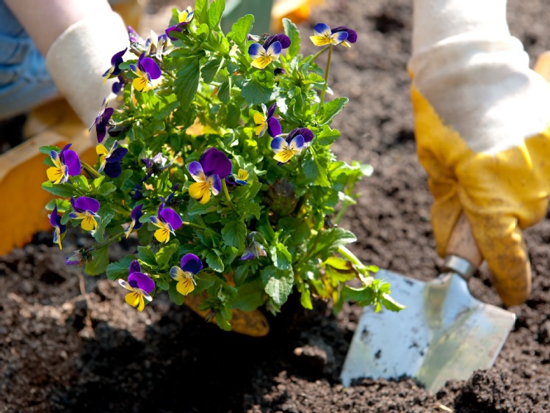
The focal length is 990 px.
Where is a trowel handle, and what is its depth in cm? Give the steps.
Location: (462, 250)
Endpoints: (462, 213), (464, 279)
Size in the image = √((464 − 462)² + (279 − 213)²) = 66 px
Real size ≈ 4.7 cm
Depth = focal length × real size / size in the image = 990 × 4.7 / 66 = 70.5 cm
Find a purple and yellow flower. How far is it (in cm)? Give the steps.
Location: (208, 174)
Endpoints: (197, 199), (219, 151)
Size in the image = √((219 − 197)² + (199 − 151)²) = 53 px
Real size ≈ 2.8 cm
Depth = focal length × real size / size in the image = 990 × 2.8 / 53 = 52.3 cm
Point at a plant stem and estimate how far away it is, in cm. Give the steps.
Location: (326, 75)
Endpoints: (319, 108), (331, 45)
Size in the image = √((331 − 319)² + (108 − 45)²) = 64 px
Real size ≈ 3.8 cm
Depth = focal length × real size / size in the image = 990 × 3.8 / 64 = 58.8 cm
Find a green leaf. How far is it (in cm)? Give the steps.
Location: (187, 82)
Endpoints: (182, 109), (192, 59)
Size in the image = √((192 − 182)² + (109 − 59)²) = 51 px
Real size ≈ 2.9 cm
Depth = focal length × real size / size in the image = 990 × 2.9 / 51 = 56.3 cm
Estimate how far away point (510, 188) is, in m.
0.695
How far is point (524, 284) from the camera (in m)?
0.719
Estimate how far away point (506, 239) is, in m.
0.694
